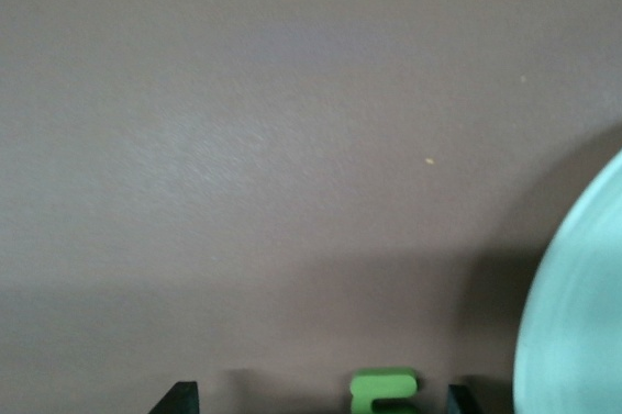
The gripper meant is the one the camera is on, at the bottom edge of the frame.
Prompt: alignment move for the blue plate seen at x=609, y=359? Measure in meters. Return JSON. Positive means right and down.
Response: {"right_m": 0.099, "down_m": -0.020}

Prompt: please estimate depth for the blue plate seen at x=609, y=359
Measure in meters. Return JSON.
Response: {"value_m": 0.146}

